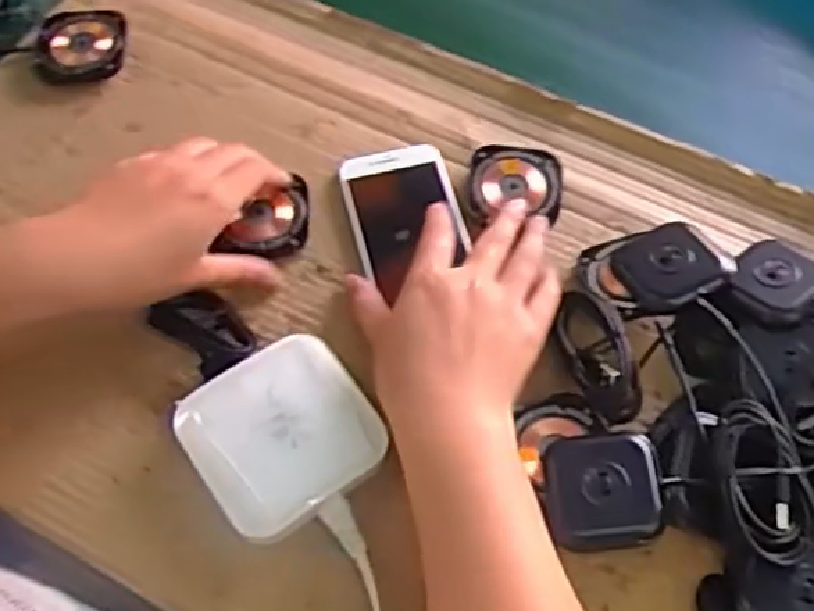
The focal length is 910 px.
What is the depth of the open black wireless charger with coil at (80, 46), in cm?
62.1
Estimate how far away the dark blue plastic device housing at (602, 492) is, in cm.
46.7
